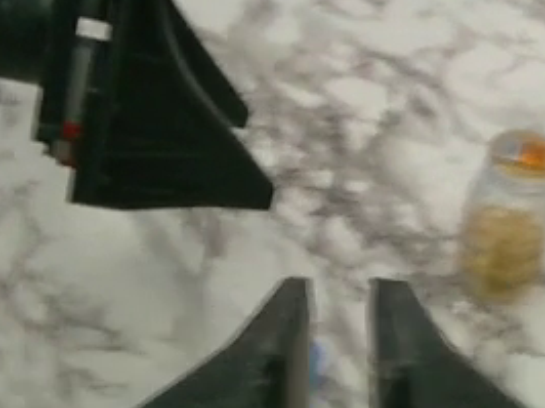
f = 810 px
**Which is the closer of the two, the surface at x=121, y=199 or the surface at x=412, y=185?**
The surface at x=121, y=199

**How far does the camera sit from the surface at x=123, y=398?**
42.0 cm

**Tell me the distance from the camera to the surface at x=421, y=121.**
57.2 cm

